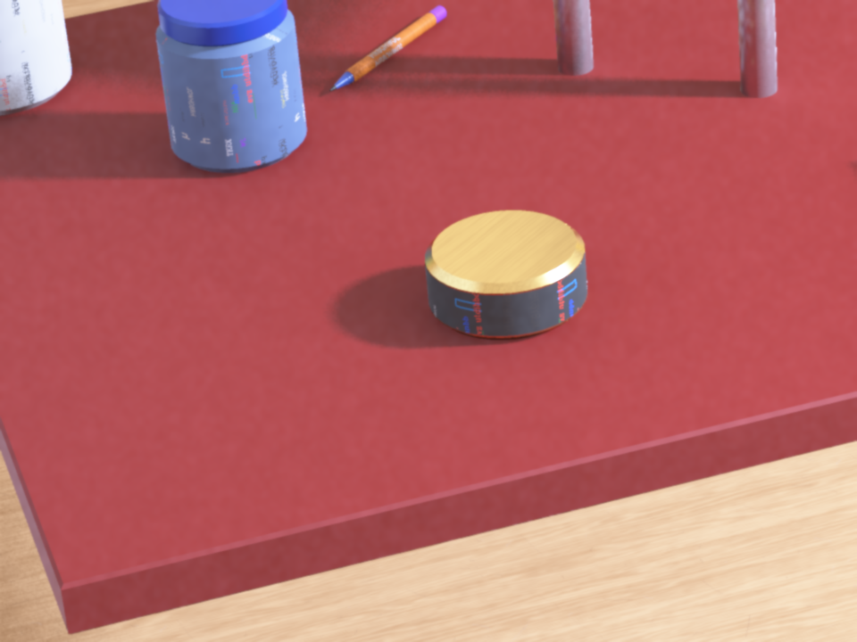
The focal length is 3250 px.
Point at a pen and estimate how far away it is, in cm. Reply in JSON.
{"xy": [391, 47], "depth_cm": 200.1}
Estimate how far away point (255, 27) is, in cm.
184.7
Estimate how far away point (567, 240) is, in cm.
172.1
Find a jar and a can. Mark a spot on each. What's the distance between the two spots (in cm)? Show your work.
Jar: at (230, 82), depth: about 185.5 cm
Can: at (506, 275), depth: about 169.5 cm
Gap across the image: about 19.0 cm
Depth gap = 185.5 - 169.5 = 16.0 cm
Straight-line distance = sqrt(gap across the image^2 + depth gap^2) = sqrt(19.0^2 + 16.0^2) = 24.8 cm
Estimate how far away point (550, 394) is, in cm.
165.8
